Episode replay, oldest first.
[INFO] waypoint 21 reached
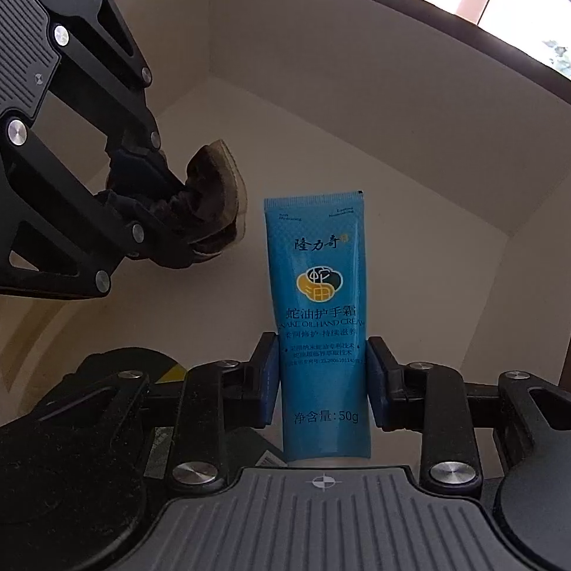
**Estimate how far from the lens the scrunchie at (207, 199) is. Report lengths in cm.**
18.1cm

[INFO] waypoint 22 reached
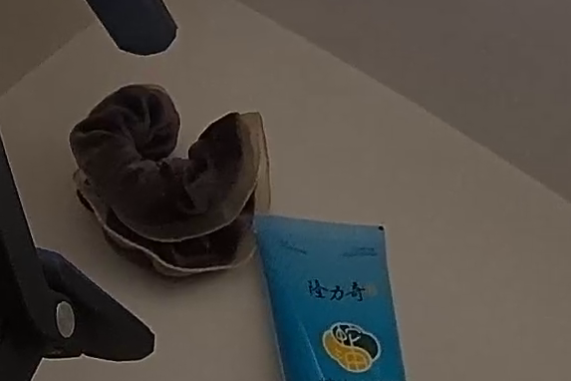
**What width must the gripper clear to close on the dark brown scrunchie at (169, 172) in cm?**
5.7cm

